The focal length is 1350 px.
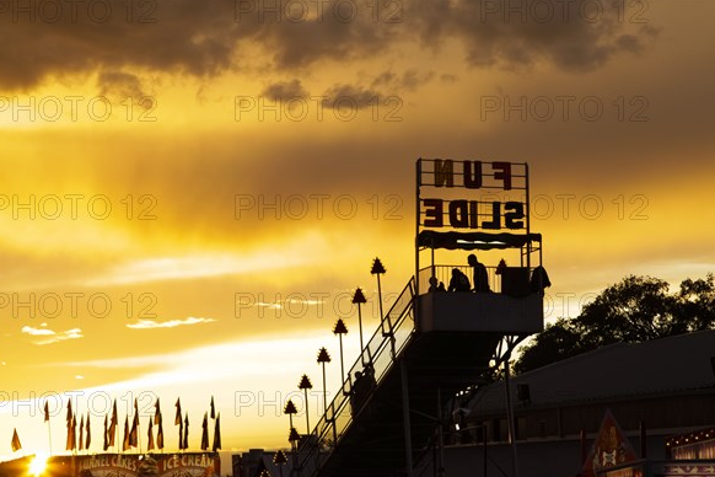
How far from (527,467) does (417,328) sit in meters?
20.7

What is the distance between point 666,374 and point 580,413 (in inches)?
216

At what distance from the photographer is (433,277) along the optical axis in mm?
56003

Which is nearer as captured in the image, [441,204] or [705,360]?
[441,204]

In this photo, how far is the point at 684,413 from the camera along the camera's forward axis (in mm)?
62575

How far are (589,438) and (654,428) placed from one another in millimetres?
3414

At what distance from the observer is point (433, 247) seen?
57.8 meters

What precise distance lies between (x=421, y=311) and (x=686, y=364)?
2259 cm

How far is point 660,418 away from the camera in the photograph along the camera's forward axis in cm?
6398

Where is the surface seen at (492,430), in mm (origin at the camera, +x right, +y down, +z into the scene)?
(7940, 11348, 79744)

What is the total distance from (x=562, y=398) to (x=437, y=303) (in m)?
21.2

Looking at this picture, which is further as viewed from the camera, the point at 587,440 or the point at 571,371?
the point at 571,371

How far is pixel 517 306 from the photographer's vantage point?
183 ft

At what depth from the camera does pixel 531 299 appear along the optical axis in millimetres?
56352

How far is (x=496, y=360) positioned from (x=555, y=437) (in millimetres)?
15511

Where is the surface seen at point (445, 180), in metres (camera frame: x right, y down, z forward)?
(3.94, -2.62, 60.64)

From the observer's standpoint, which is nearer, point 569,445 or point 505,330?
point 505,330

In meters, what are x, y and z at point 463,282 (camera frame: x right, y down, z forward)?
(4.39, 1.80, 55.75)

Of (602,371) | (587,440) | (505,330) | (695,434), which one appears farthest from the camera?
(602,371)

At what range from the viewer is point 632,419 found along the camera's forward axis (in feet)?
215

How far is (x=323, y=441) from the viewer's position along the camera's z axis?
64105 millimetres

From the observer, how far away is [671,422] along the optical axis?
63199 mm

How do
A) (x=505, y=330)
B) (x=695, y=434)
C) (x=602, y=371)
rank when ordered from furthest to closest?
1. (x=602, y=371)
2. (x=505, y=330)
3. (x=695, y=434)
